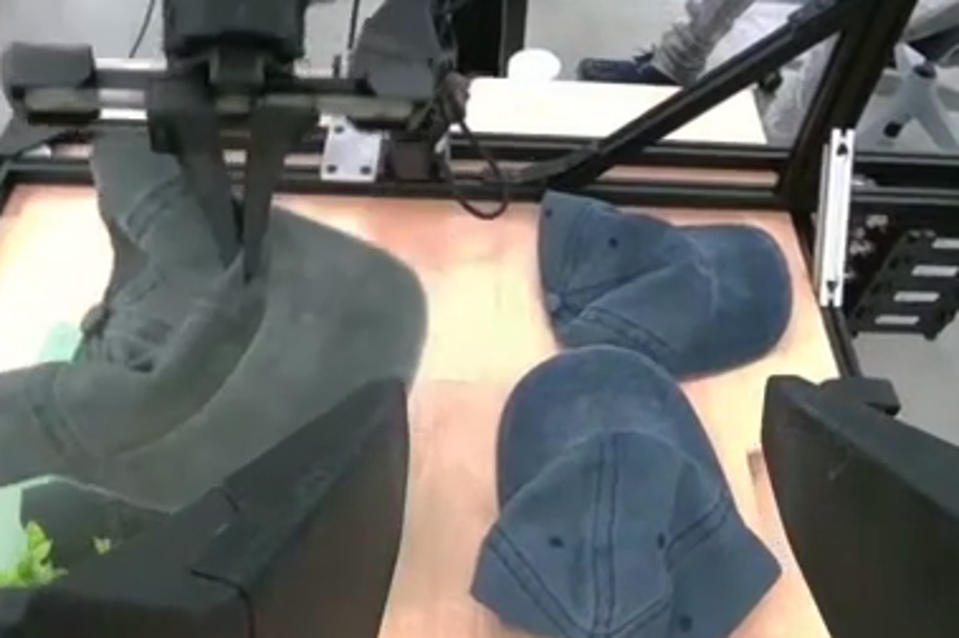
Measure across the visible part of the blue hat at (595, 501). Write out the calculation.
Physical span ≈ 15.7 cm
Edges: (500, 485), (744, 528)
Apparent span = √((744 − 500)² + (528 − 485)²) = 248 px
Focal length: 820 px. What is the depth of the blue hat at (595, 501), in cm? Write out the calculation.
Depth = focal length × physical span ÷ apparent span = 820 × 15.7 ÷ 248 = 51.9 cm
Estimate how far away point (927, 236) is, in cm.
81.8
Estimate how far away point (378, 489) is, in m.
0.089
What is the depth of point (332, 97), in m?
0.391
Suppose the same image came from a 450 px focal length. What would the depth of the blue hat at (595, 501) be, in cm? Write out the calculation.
Depth = focal length × physical span ÷ apparent span = 450 × 15.7 ÷ 248 = 28.5 cm
